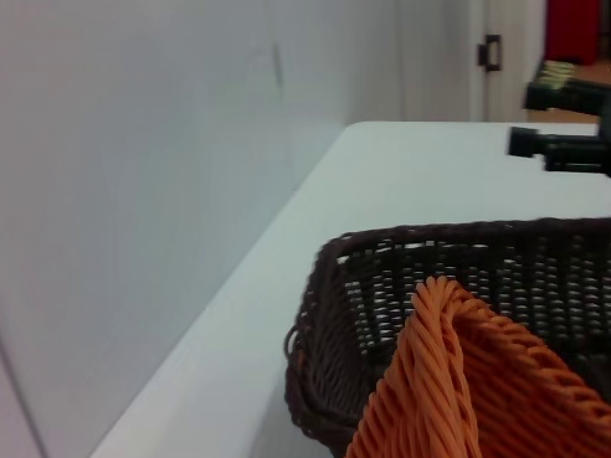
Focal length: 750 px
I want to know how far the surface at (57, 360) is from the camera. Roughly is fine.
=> Somewhere near 53 cm.
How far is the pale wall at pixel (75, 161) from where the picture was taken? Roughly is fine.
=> The camera is 53 cm from the pale wall at pixel (75, 161).
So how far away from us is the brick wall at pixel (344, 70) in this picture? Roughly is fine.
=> This image doesn't seem to have a brick wall in it.
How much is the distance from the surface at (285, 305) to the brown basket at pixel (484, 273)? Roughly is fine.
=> 20 cm
